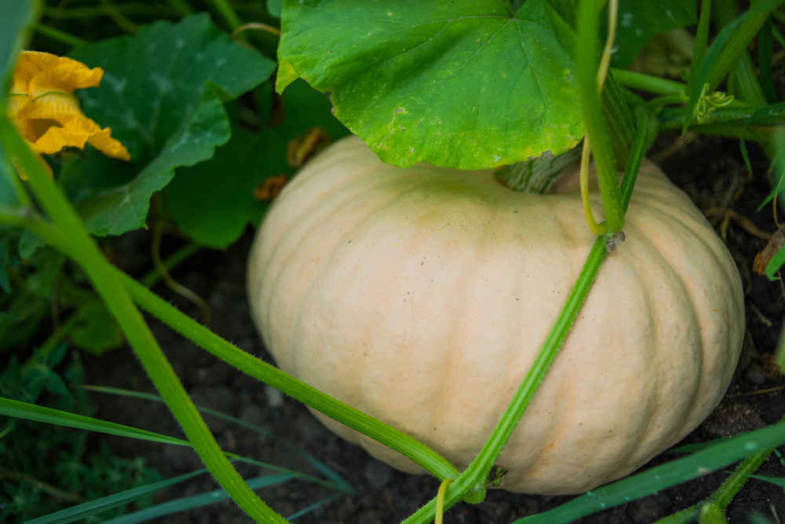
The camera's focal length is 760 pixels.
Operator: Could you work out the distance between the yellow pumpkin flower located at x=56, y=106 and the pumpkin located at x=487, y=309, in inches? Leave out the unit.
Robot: 13.2
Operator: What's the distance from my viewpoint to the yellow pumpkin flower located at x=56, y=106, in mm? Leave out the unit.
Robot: 543
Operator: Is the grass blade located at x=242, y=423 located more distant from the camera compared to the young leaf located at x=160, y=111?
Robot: no
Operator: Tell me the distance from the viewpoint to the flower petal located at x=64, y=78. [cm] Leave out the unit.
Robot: 55.3
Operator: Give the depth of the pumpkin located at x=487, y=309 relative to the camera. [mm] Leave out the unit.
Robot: 502
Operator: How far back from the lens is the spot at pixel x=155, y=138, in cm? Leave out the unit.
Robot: 69.6
